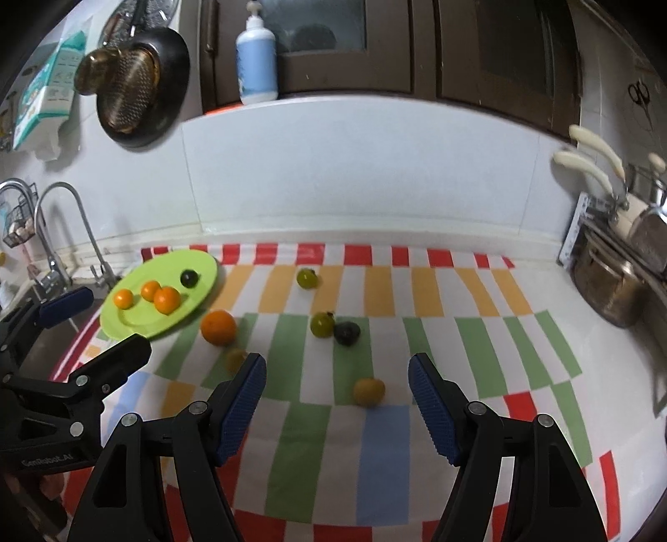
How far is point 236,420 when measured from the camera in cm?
7.3

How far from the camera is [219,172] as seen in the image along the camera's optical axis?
0.35 m

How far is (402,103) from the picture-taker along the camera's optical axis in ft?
0.92

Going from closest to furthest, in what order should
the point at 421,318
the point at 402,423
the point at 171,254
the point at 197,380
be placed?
the point at 402,423 → the point at 197,380 → the point at 421,318 → the point at 171,254

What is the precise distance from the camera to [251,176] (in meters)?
0.35

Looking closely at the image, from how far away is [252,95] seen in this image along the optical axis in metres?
0.28

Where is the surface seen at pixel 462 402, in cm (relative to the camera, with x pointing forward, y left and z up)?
(7.5, -4.3, -4.0)

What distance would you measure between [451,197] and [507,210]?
0.386 ft

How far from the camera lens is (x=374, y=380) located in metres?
0.21

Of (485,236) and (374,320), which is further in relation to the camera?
(485,236)

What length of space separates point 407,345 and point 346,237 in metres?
0.20

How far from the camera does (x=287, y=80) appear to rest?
31.2cm

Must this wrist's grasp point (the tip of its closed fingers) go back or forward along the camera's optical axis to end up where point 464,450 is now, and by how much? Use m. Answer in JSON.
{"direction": "back", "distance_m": 0.072}

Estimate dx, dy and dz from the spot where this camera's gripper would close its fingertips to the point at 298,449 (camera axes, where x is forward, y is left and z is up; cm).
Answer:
(4.7, 3.3, -9.5)

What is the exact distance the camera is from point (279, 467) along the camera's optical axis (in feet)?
0.53

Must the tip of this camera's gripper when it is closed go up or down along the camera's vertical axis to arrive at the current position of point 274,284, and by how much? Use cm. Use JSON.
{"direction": "up", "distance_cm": 3.9}

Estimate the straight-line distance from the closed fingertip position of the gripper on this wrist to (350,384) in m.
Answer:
0.11

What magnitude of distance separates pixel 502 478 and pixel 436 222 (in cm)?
36.7

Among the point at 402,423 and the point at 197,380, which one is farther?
the point at 197,380

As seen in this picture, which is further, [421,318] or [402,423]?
[421,318]

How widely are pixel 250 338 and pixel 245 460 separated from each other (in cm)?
13.9

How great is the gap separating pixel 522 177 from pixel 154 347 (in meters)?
0.61

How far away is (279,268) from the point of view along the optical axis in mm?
387

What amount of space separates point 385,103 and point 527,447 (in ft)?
1.25

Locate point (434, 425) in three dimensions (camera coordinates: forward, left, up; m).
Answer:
(0.077, -0.034, -0.049)

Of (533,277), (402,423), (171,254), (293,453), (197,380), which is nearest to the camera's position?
(293,453)

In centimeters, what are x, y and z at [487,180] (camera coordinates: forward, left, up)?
(33.8, -24.0, 17.1)
